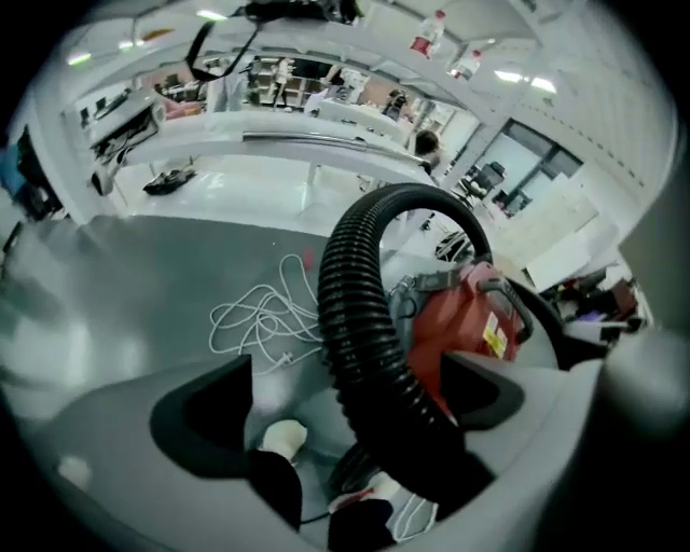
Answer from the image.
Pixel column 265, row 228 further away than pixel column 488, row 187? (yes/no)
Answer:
no
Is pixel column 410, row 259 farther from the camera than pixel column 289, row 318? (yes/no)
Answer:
yes
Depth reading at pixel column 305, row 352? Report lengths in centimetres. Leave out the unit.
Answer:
48.1
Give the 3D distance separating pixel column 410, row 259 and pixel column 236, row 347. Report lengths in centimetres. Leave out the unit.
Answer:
86.7
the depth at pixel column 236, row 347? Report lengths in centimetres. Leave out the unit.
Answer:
41.5
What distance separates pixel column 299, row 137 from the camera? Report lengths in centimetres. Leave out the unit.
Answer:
42.4
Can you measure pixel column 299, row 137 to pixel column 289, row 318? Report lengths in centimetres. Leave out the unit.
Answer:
60.7
